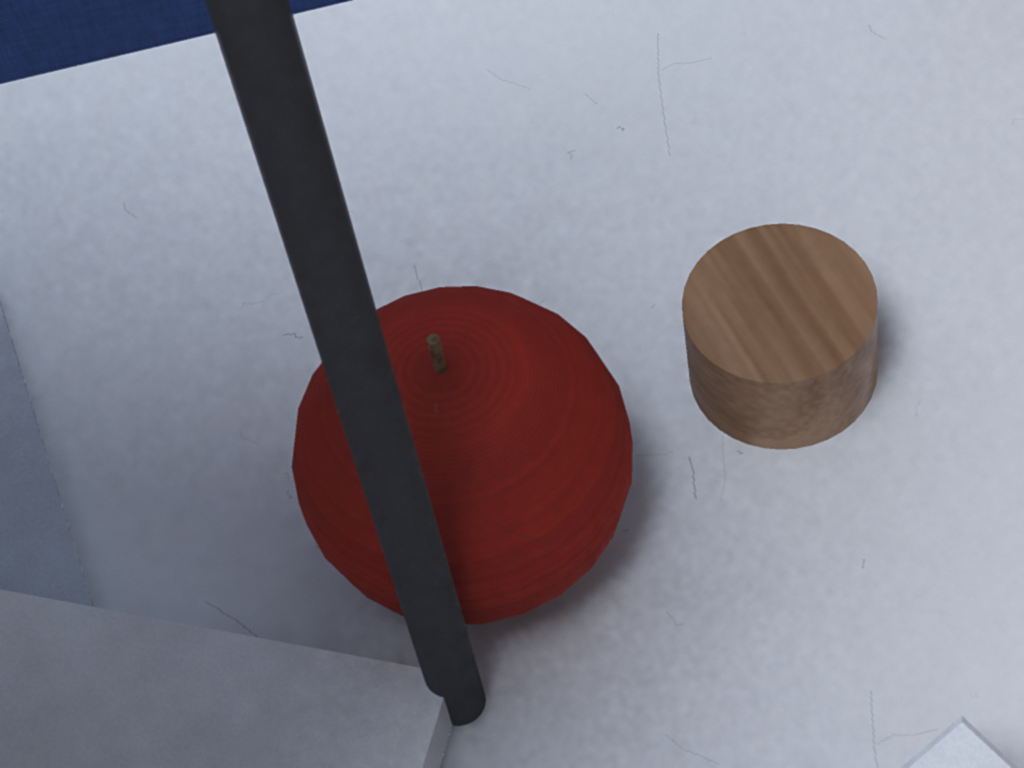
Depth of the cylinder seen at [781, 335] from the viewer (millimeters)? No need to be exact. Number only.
537
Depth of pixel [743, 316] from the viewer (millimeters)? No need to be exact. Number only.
541
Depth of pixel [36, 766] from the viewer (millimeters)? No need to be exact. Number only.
515
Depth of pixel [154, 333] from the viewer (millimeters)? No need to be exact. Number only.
590
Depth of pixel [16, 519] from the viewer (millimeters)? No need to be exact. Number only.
563
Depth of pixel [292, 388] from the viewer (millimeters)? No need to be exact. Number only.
577
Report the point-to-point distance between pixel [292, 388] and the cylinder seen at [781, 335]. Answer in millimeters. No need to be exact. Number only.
114
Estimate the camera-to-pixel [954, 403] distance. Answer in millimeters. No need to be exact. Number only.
554
